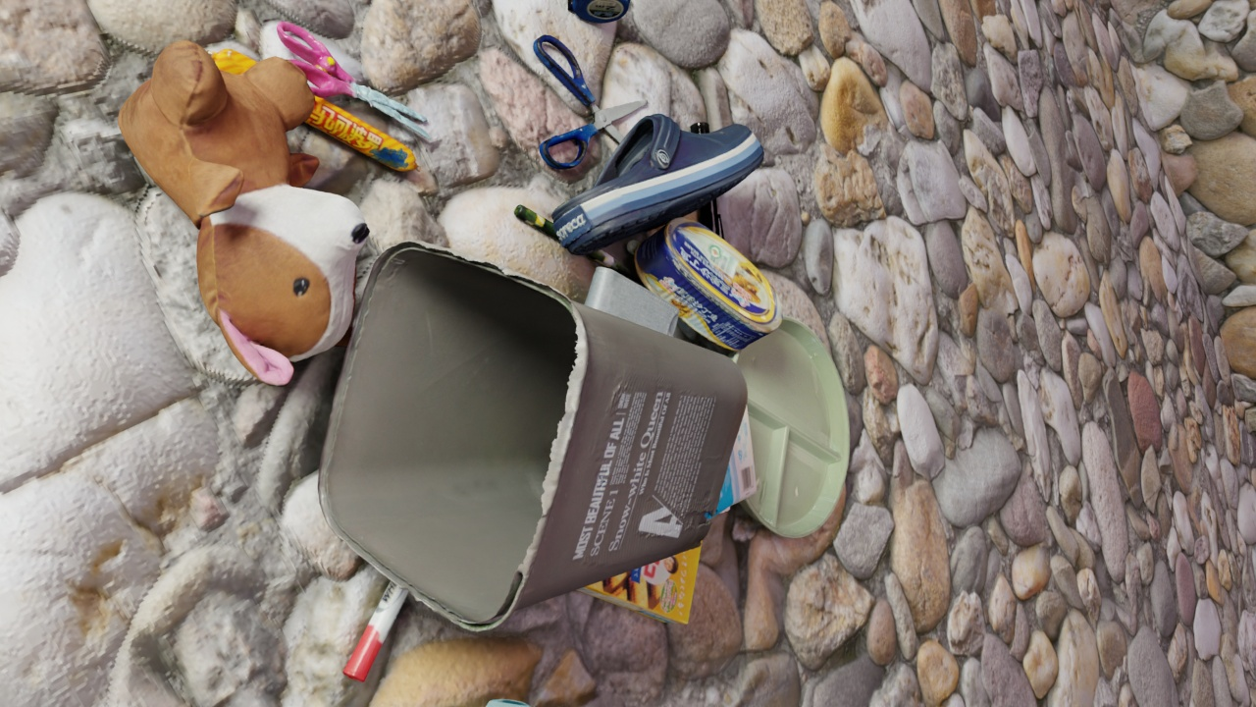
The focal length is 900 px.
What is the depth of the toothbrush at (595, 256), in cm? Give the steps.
Opposite edges: (514, 208), (639, 280)
Physical size parallel to the image plane ~ 13.1 cm
Size in pixels = sqrt((639 - 514)**2 + (280 - 208)**2) = 144 px
Depth = focal length * physical size / size in pixels = 900 * 13.1 / 144 = 81.9 cm
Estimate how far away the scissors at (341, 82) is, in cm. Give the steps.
Opposite edges: (276, 28), (429, 141)
Physical size parallel to the image plane ~ 13.9 cm
Size in pixels = sqrt((429 - 276)**2 + (141 - 28)**2) = 190 px
Depth = focal length * physical size / size in pixels = 900 * 13.9 / 190 = 65.8 cm
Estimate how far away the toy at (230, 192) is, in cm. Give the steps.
Opposite edges: (179, 41), (330, 349)
Physical size parallel to the image plane ~ 21.3 cm
Size in pixels = sqrt((330 - 179)**2 + (349 - 41)**2) = 343 px
Depth = focal length * physical size / size in pixels = 900 * 21.3 / 343 = 55.9 cm
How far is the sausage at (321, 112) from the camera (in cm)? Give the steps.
Opposite edges: (211, 52), (416, 167)
Physical size parallel to the image plane ~ 16.8 cm
Size in pixels = sqrt((416 - 211)**2 + (167 - 52)**2) = 235 px
Depth = focal length * physical size / size in pixels = 900 * 16.8 / 235 = 64.3 cm
